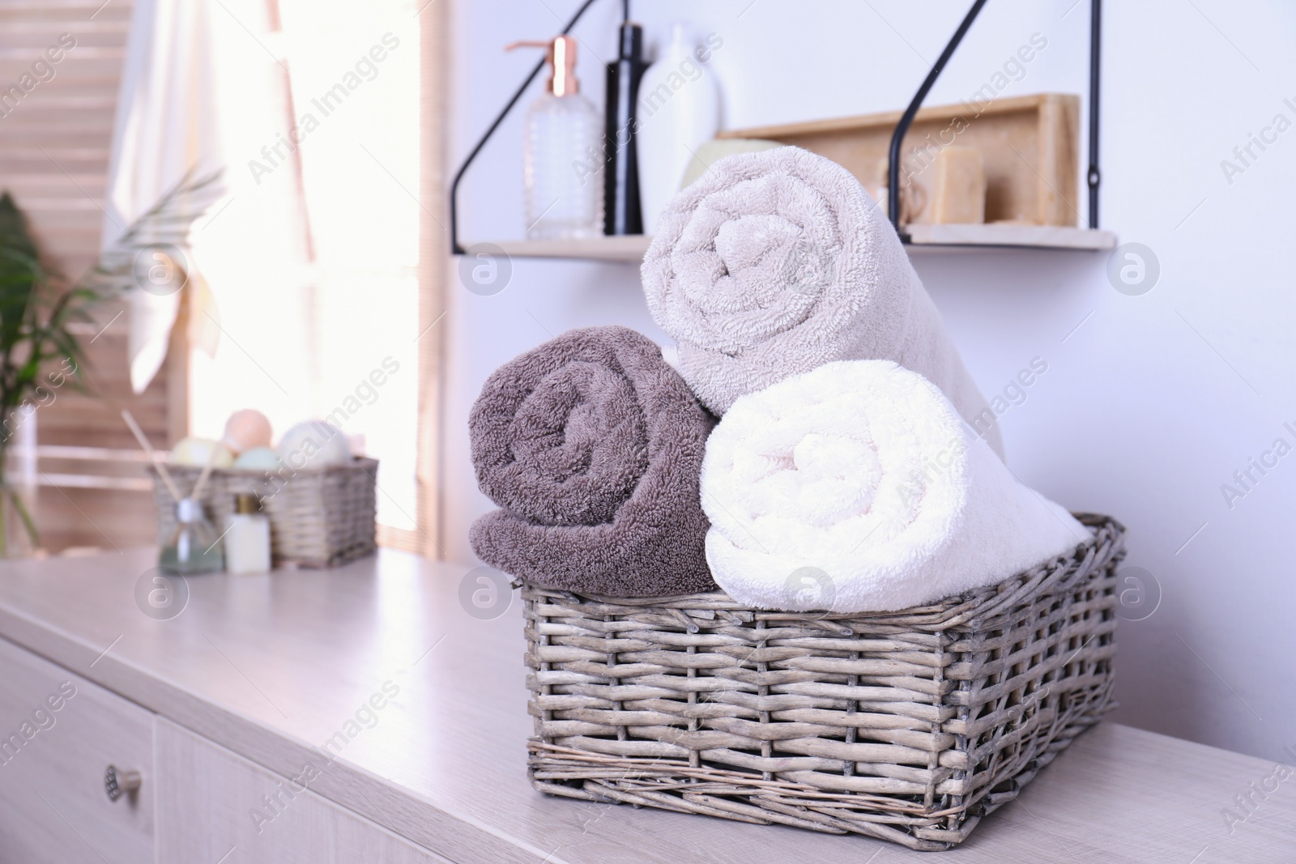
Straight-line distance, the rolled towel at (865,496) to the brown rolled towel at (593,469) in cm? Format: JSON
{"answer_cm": 16}
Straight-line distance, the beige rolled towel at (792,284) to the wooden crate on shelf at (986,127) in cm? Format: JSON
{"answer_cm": 51}
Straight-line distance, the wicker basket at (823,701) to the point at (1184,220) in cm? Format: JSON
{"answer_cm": 54}
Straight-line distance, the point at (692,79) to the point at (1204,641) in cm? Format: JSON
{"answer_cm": 70}
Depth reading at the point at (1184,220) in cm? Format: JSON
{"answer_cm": 123}
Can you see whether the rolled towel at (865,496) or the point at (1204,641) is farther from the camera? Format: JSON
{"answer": "point at (1204,641)"}
